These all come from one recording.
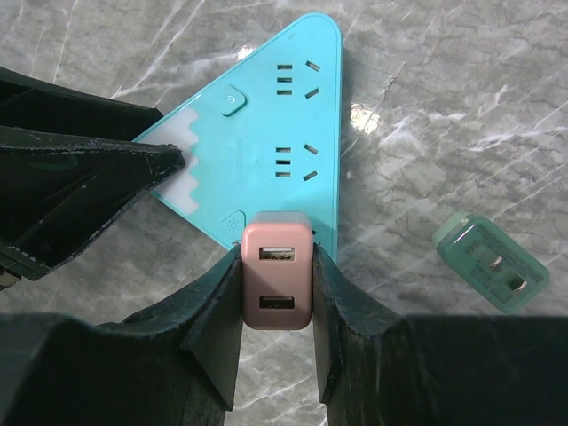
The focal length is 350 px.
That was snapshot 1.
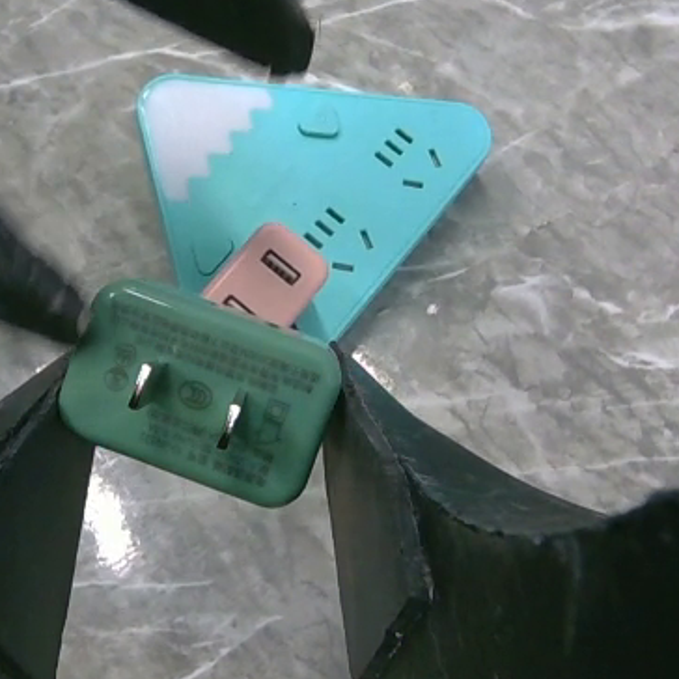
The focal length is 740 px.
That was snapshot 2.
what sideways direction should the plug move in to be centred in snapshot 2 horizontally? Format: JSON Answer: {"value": "right"}
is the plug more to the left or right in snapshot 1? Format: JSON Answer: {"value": "right"}
